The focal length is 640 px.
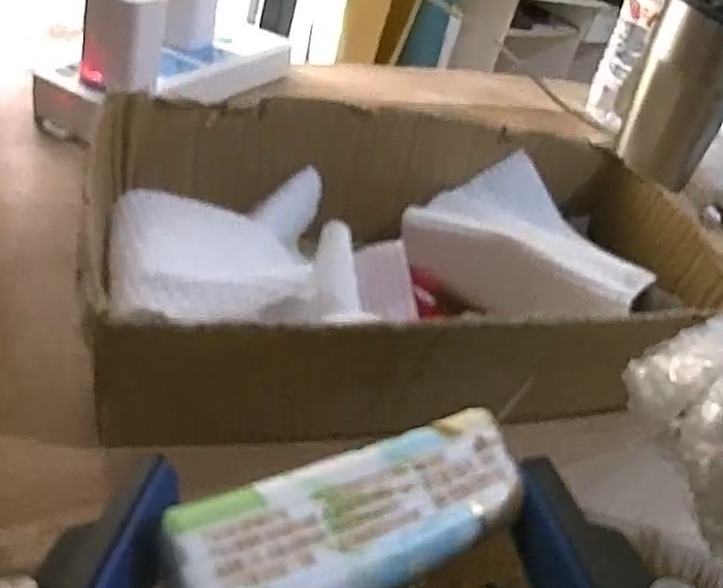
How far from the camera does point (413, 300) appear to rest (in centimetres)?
24.5

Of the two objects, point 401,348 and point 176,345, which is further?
point 401,348

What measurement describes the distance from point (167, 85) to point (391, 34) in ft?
2.789

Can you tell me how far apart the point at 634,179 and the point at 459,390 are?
7.05 inches

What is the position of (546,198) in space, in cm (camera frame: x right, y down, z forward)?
(9.3, -4.8, 30.5)

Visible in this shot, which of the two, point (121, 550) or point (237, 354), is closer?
point (121, 550)

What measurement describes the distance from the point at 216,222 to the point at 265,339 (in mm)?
84

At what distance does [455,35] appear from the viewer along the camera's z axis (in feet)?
4.285

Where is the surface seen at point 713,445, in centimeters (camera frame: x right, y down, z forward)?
(8.6, 3.6, 13.3)

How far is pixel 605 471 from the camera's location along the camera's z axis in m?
0.239

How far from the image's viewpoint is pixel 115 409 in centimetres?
17.4

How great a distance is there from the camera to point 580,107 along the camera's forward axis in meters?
0.591

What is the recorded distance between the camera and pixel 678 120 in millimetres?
439

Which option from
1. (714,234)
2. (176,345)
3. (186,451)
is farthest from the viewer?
(714,234)

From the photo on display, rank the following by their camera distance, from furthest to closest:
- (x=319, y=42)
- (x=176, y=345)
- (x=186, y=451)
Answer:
(x=319, y=42) > (x=186, y=451) > (x=176, y=345)

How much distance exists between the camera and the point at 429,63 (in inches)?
49.72

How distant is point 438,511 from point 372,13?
1.057 m

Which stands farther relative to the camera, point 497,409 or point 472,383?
point 497,409

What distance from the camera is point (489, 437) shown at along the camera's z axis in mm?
116

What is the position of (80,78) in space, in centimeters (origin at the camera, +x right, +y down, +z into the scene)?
(-16.1, -12.5, 32.4)

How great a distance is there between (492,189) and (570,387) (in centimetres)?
11.3

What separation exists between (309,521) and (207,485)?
0.355ft

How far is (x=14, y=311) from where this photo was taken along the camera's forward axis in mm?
222
